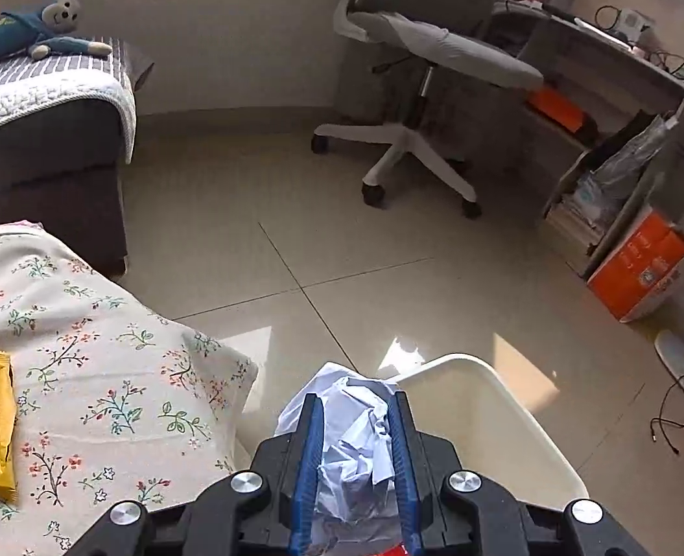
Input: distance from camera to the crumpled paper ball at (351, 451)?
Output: 11.1 centimetres
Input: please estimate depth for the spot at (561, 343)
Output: 85.0 centimetres
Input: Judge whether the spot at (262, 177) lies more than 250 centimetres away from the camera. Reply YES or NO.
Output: NO
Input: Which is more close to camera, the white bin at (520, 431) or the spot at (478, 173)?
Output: The white bin at (520, 431)
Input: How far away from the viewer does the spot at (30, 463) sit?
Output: 20.3 centimetres
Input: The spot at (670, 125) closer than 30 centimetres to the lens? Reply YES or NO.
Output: NO
